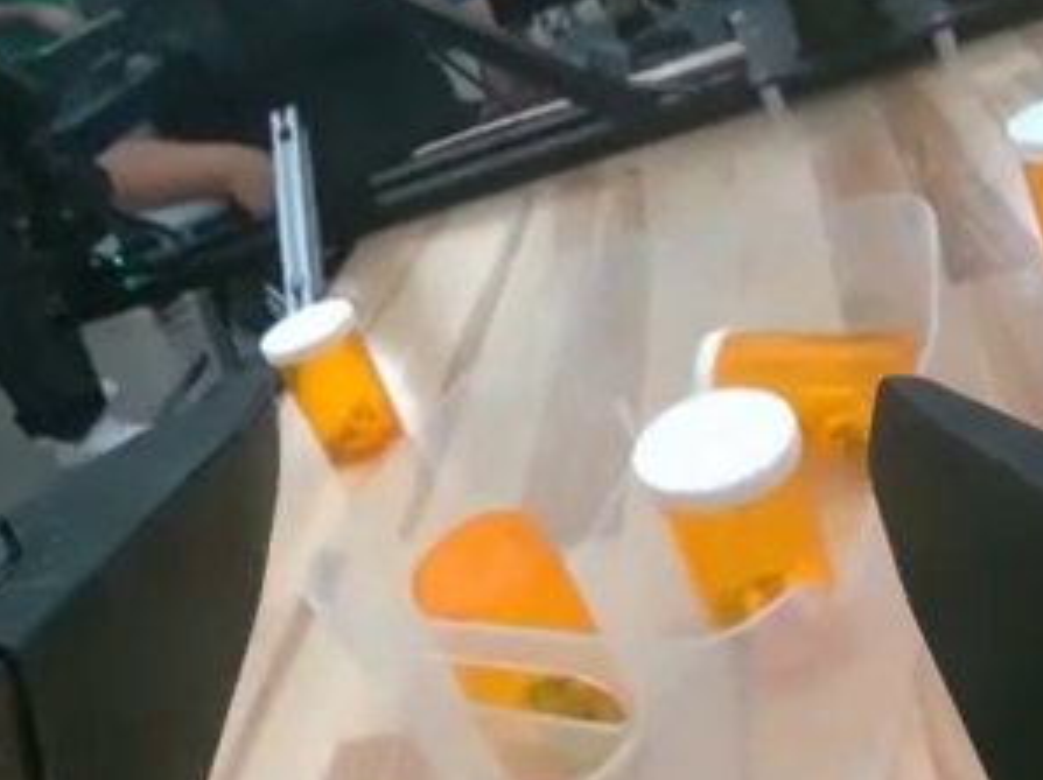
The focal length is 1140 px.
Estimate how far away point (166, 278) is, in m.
0.895
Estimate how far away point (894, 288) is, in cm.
47.5
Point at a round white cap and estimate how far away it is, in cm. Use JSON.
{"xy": [313, 327], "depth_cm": 51.4}
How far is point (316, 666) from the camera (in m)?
0.402
